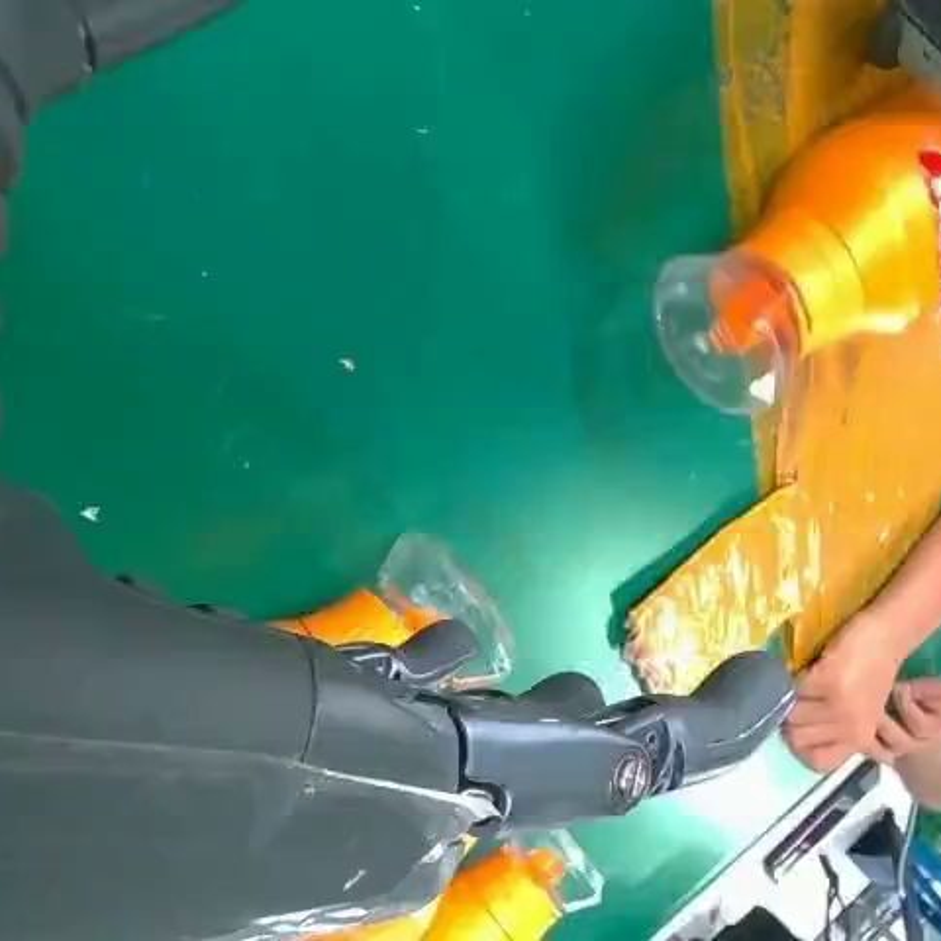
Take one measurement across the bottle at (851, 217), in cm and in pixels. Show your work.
True span ≈ 7.9 cm
Endpoints: (803, 151), (922, 314)
Span in the image = √((922 − 803)² + (314 − 151)²) = 202 px
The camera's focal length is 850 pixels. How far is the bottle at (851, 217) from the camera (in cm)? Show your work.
Depth = focal length × true span / span in the image = 850 × 7.9 / 202 = 33.2 cm
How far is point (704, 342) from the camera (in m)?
0.317
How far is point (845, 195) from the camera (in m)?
0.305
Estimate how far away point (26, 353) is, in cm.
21.1
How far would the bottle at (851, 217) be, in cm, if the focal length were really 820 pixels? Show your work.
Depth = focal length × true span / span in the image = 820 × 7.9 / 202 = 32.1 cm
